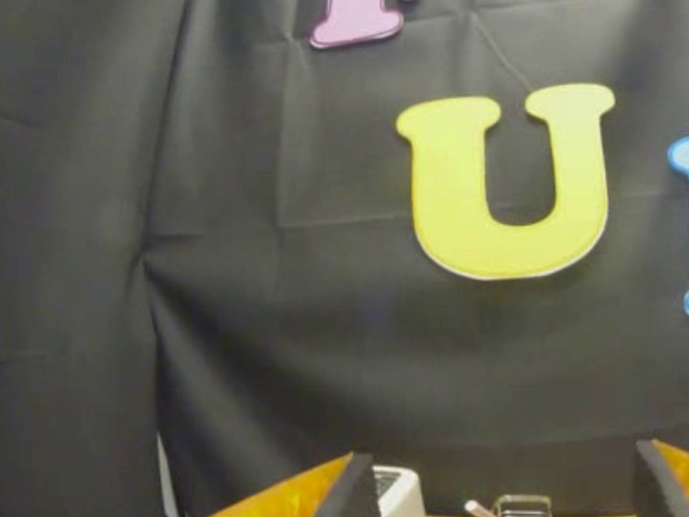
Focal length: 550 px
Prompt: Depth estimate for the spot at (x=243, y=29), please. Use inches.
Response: 43.5in

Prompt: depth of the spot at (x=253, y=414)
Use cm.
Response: 95.1cm

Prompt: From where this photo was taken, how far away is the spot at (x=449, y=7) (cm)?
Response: 91.0cm

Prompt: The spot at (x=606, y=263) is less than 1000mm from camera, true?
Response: Yes

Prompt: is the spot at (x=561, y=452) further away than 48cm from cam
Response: Yes

